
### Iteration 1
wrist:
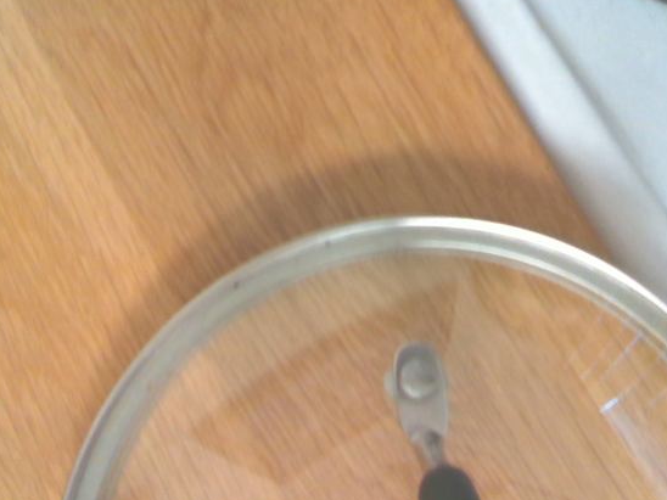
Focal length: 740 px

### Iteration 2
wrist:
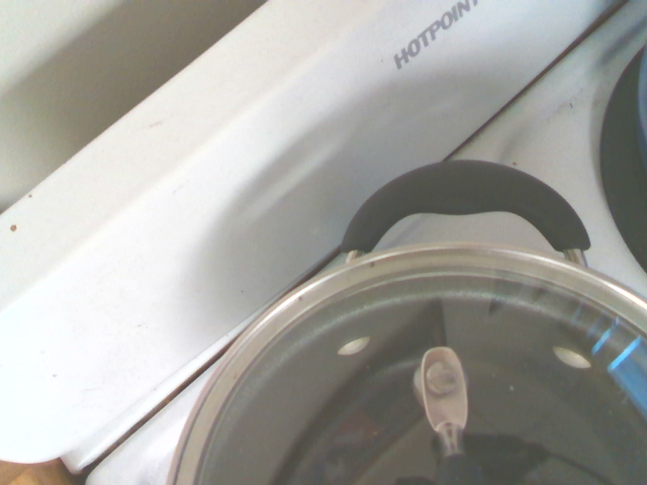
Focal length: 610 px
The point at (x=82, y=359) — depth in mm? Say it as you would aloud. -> Two hundred twenty-one millimetres.
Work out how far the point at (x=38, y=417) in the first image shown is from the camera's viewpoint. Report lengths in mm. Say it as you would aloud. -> One hundred eighty-five millimetres.
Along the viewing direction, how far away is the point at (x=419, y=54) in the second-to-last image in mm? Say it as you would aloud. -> One hundred ninety-eight millimetres.
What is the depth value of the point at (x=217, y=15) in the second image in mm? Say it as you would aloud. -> Three hundred thirty-three millimetres.
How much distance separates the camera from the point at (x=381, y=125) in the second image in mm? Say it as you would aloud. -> Two hundred forty-five millimetres.
